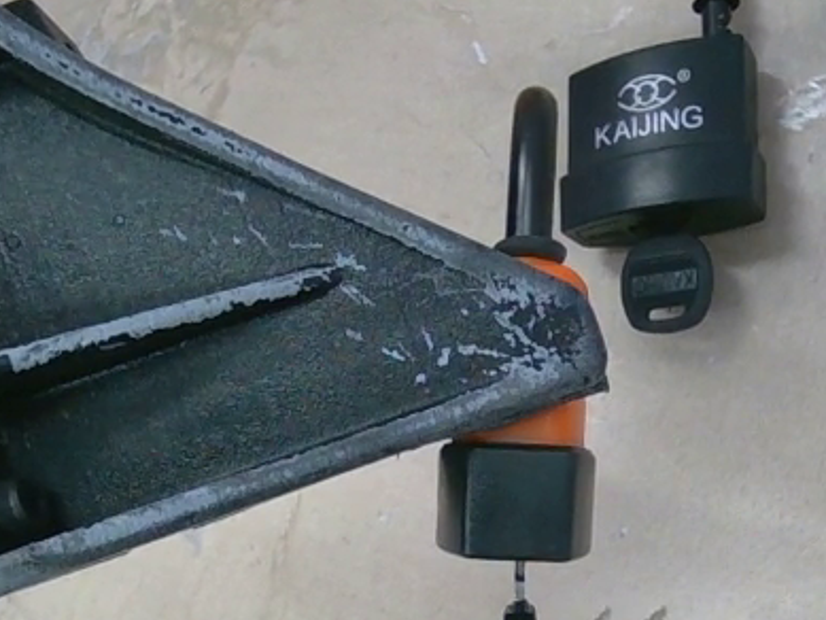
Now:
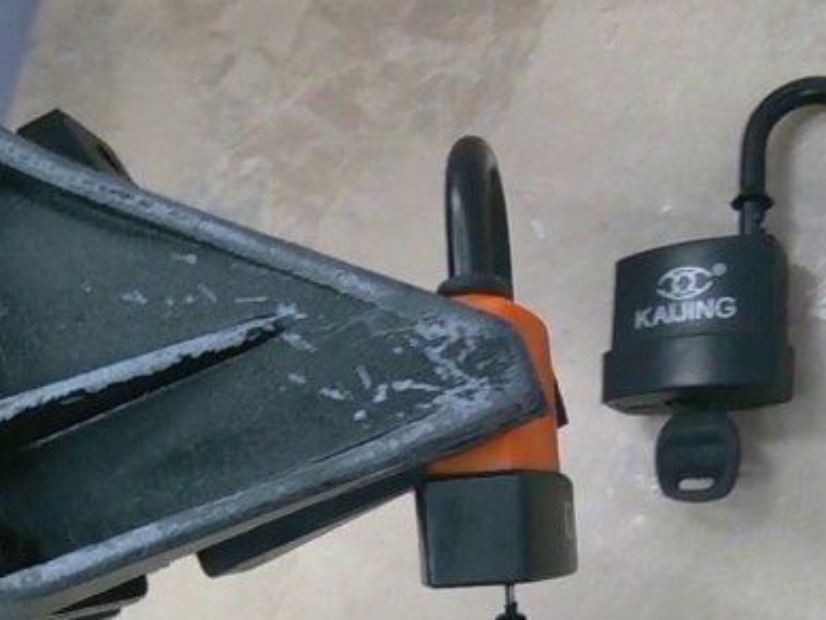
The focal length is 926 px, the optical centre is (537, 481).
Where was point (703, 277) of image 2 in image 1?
[667, 85]
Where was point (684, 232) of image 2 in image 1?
[642, 41]
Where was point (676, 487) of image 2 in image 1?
[645, 318]
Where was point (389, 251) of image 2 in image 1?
[314, 90]
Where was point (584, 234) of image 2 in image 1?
[530, 54]
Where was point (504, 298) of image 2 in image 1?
moved
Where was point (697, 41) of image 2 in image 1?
out of view
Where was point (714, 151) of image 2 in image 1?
out of view
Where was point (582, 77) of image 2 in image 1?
out of view
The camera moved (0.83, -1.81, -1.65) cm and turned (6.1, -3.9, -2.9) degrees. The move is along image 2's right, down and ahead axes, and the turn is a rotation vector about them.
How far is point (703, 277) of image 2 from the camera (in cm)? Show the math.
In image 1: (667, 85)
Lens distortion: small
With the camera's turn undone = (667, 85) rotated by (-6.1, 3.9, 2.9) degrees = (743, 201)
Parallax in y = 201 - 277 = -76 px
Pixels from centre = 201 - 481 = -280 px
Depth = (focal length · move down - pixels from centre · move ahead) / parallax = (926 · (-1.81) - (-280) · (-1.65)) / (-76) = (-1676.06 - 462) / (-76) = -2138.06 / (-76) = 28.1 cm
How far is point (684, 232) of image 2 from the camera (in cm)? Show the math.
In image 1: (642, 41)
Lens distortion: small
With the camera's turn undone = (642, 41) rotated by (-6.1, 3.9, 2.9) degrees = (720, 160)
Parallax in y = 160 - 232 = -72 px
Pixels from centre = 160 - 481 = -321 px
Depth = (focal length · move down - pixels from centre · move ahead) / parallax = (926 · (-1.81) - (-321) · (-1.65)) / (-72) = (-1676.06 - 529.65) / (-72) = -2205.71 / (-72) = 30.6 cm
